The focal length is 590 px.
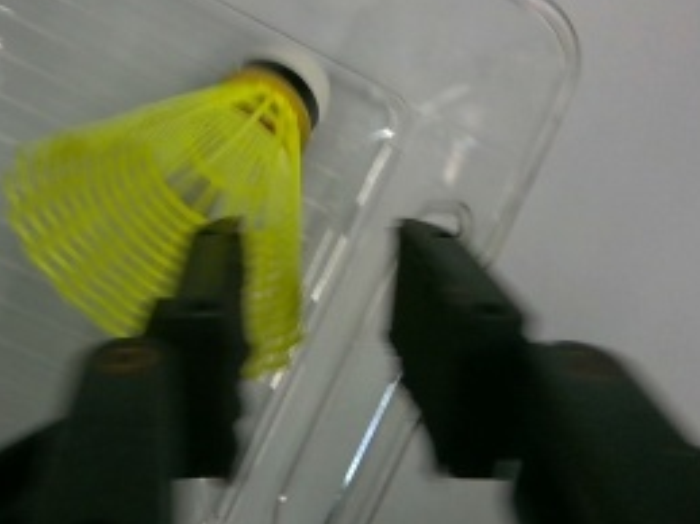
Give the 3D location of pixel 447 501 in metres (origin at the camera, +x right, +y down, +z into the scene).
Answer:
(0.032, 0.081, 0.207)

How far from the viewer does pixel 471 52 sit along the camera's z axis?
190 mm

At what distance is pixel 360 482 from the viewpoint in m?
0.196

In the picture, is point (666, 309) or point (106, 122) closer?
point (106, 122)

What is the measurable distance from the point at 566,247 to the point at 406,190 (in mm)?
60

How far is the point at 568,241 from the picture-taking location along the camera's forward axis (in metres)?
0.208

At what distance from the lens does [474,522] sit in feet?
0.691

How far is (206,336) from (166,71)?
0.369ft

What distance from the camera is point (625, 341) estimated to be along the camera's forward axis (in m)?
0.219

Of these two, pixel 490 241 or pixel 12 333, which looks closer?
pixel 12 333

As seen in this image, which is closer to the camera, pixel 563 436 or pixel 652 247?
pixel 563 436

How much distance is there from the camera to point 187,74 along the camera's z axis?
0.165 metres

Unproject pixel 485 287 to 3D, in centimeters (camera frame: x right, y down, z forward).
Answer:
(1.9, 0.4, 8.8)

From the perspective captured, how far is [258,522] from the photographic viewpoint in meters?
0.188

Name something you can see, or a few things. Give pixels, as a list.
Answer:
- yellow plastic shuttlecock (155, 195)
- clear plastic tray (487, 74)

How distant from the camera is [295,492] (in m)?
0.190

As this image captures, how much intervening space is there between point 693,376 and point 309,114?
0.548 feet

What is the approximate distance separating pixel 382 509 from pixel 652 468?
0.154 meters
